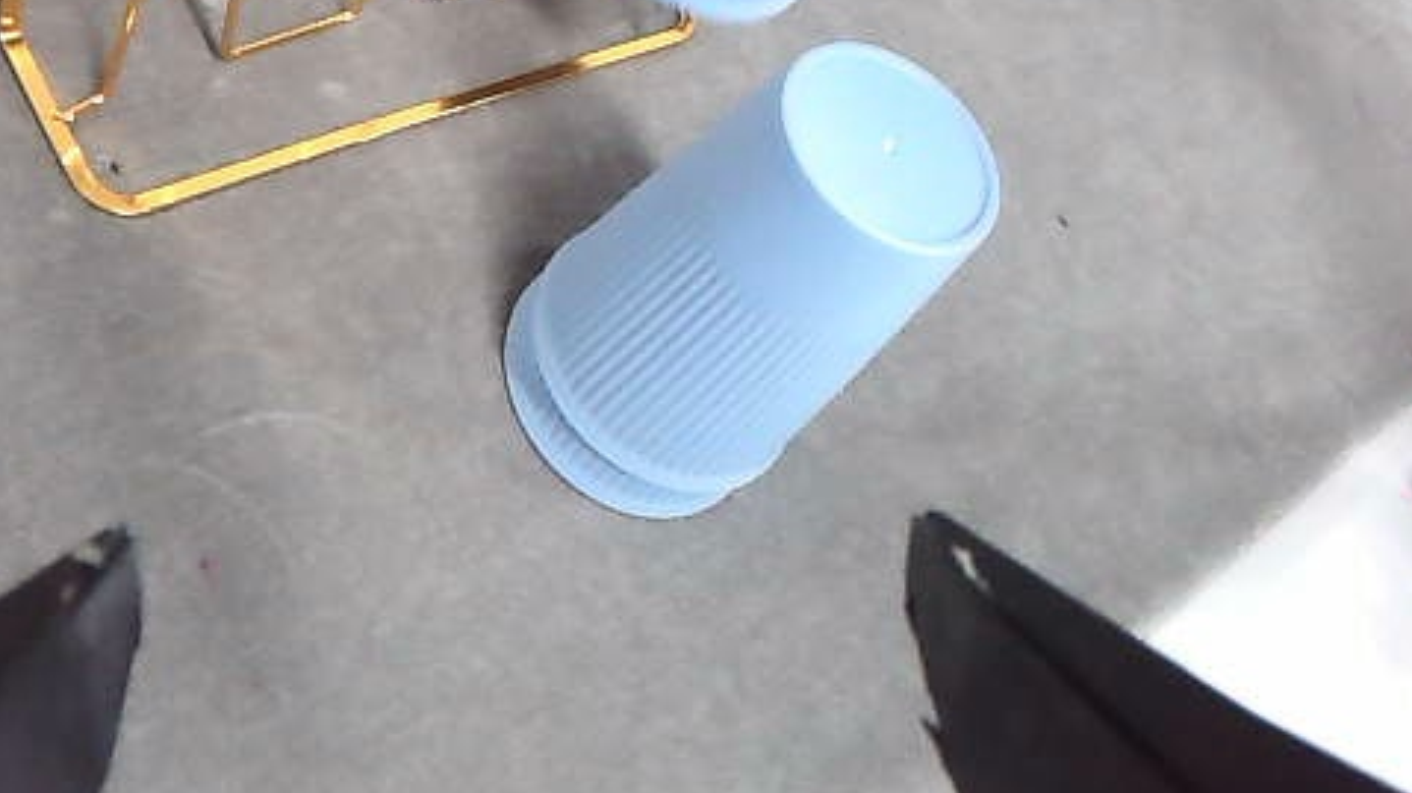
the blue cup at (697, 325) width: 0.068 m
